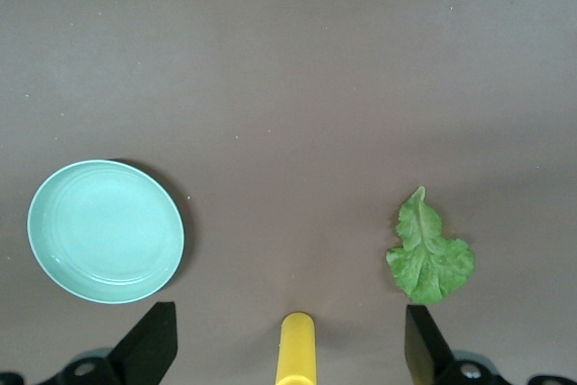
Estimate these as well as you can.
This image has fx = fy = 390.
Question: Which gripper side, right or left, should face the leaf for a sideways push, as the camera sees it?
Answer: right

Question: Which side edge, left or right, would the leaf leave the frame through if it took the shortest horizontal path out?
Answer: right

